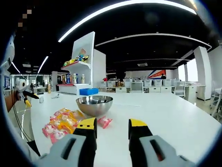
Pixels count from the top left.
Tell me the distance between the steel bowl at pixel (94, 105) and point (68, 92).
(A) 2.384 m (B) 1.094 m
(B) 1.094 m
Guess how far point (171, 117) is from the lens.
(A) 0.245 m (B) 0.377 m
(A) 0.245 m
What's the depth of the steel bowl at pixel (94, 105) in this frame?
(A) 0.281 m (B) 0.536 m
(A) 0.281 m
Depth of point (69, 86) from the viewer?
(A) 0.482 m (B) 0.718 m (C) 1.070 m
(C) 1.070 m
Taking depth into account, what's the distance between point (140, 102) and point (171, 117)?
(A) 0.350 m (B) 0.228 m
(A) 0.350 m
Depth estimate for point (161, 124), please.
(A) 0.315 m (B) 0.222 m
(B) 0.222 m
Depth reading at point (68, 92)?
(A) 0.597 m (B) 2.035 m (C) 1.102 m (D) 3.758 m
(C) 1.102 m
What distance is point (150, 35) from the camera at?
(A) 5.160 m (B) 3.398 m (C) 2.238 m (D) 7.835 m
(C) 2.238 m
